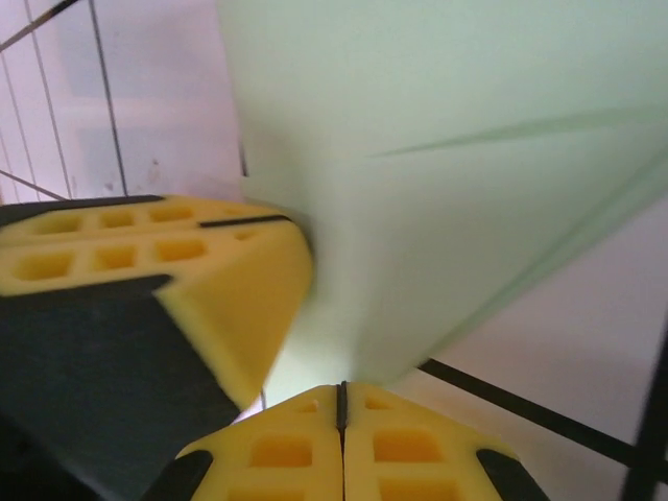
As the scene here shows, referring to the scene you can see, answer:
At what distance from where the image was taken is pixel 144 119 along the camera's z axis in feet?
0.511

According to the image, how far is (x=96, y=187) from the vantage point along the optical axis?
218 millimetres

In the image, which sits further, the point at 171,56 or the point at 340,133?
the point at 171,56

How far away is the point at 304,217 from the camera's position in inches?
4.09

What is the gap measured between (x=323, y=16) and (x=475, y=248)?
0.056 meters

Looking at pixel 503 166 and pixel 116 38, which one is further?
pixel 116 38

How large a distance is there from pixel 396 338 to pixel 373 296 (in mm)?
11

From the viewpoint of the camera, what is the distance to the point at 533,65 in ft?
0.194

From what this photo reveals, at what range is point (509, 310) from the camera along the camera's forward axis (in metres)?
0.071

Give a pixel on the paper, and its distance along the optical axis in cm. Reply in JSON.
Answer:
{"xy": [449, 157], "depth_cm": 7.2}

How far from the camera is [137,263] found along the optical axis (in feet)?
0.251

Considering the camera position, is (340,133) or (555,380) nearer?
(555,380)

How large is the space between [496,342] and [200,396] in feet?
0.185

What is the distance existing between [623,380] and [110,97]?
0.199m

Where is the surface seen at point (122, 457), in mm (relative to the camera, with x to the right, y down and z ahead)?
(-40, 38, 78)

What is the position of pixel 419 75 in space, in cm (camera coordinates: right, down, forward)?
(1.5, -3.2, 7.2)

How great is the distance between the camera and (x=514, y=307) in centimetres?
7.0

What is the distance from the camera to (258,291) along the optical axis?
8.5cm
